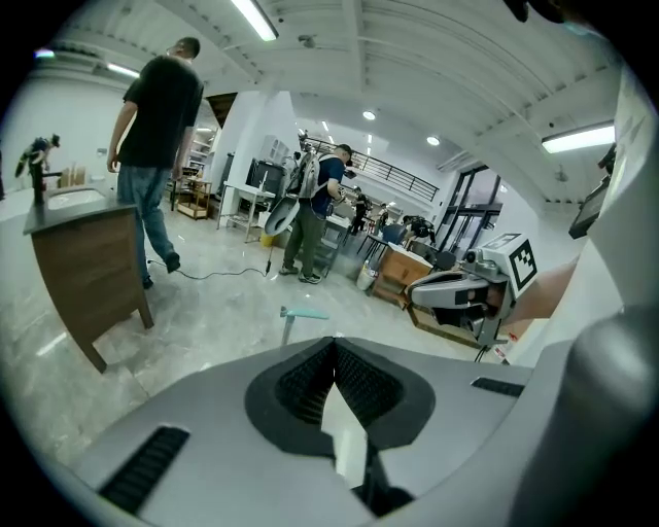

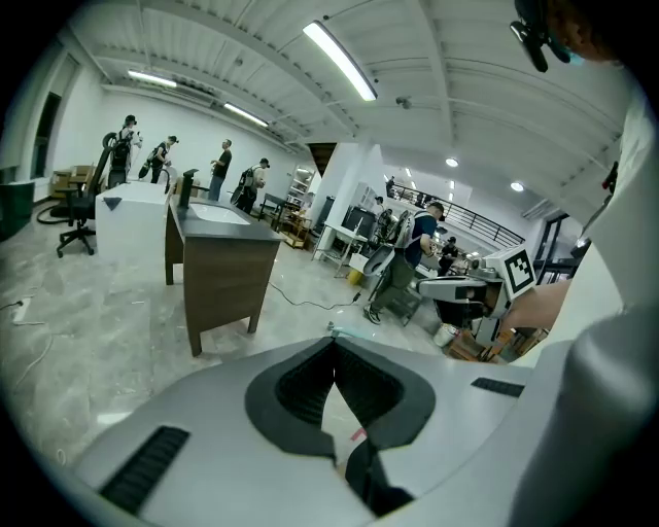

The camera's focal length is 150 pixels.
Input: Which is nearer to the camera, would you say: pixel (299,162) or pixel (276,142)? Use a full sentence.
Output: Between pixel (299,162) and pixel (276,142), the one more in the foreground is pixel (276,142).
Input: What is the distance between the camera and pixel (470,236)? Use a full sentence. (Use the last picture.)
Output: Pixel (470,236) lies at roughly 17.0 feet from the camera.
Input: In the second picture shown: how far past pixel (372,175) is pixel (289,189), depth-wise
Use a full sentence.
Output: The depth of pixel (289,189) exceeds that of pixel (372,175) by 3.4 feet.
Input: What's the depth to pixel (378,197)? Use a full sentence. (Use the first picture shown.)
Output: In camera coordinates, pixel (378,197) has a depth of 21.9 feet.
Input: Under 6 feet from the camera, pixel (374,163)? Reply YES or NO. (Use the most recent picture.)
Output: NO.
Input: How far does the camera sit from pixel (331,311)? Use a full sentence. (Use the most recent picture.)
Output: Judging by eye, pixel (331,311) is 5.5 feet from the camera.
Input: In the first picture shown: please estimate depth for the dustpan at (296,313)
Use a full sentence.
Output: The depth of the dustpan at (296,313) is 1.2 feet.
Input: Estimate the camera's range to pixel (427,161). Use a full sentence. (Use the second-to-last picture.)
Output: The depth of pixel (427,161) is 18.6 feet.
